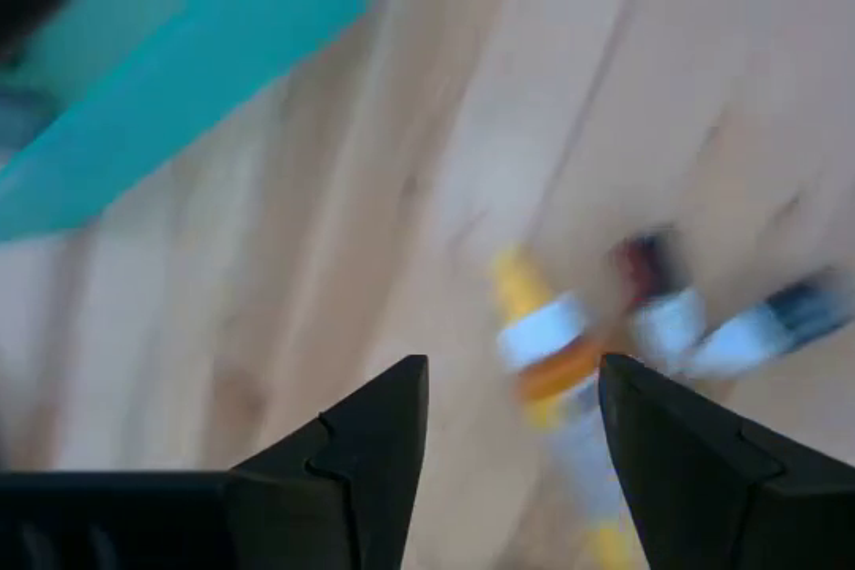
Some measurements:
- sideways offset of the orange-bodied bottle @ (550, 349) from fingertips (cm): 1.6 to the right
- sensor-to-yellow cap @ (524, 293) distance (cm): 17.8
- lateral move to align with the yellow cap @ (524, 293) (cm): 0.8 to the right
- viewer distance to the orange-bodied bottle @ (550, 349) (cm): 17.1
